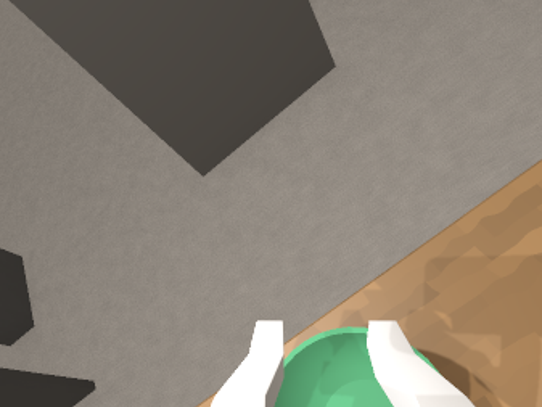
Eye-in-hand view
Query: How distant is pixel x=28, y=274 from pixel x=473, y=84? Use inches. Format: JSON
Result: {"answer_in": 76.3}
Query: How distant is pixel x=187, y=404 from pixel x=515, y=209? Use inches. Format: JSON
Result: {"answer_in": 49.1}
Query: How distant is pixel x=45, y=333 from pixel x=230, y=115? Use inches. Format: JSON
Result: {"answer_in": 45.7}
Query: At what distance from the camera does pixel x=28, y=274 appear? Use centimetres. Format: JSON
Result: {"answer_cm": 188.4}
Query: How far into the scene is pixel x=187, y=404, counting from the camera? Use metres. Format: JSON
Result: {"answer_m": 1.246}
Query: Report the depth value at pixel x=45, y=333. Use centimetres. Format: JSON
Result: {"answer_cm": 166.0}
